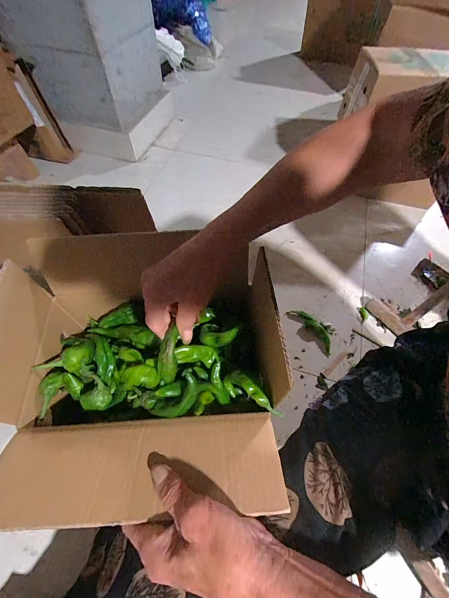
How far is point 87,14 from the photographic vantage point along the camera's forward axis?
2.604 ft

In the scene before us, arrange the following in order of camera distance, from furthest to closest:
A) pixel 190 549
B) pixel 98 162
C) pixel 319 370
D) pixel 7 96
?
pixel 98 162 → pixel 7 96 → pixel 319 370 → pixel 190 549

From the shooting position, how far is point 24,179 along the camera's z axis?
1.03 m

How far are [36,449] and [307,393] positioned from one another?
1.723 ft

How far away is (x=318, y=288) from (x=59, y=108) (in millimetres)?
1201

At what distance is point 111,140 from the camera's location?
1.14m

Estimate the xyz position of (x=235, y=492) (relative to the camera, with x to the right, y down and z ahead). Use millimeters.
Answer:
(10, 179, 245)

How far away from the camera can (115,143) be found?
1.13 meters

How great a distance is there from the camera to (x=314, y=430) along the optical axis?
1.137 ft

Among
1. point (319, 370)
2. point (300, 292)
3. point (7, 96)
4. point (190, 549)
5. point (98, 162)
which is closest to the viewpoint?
point (190, 549)

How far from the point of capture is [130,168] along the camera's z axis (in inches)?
48.83

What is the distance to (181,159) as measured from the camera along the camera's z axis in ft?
3.94

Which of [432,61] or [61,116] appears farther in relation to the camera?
[61,116]

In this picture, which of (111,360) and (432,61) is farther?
(432,61)

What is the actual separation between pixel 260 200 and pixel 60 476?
1.162 feet

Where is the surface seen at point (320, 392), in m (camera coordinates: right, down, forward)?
(0.225, 0.220, 0.623)

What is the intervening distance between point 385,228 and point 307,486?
956mm

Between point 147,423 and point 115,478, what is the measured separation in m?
0.06

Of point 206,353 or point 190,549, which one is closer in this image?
point 190,549

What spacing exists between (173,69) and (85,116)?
824 millimetres

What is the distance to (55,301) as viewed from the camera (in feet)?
1.31

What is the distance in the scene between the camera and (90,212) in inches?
15.59

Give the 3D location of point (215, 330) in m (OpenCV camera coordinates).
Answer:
(-0.013, 0.047, 0.397)
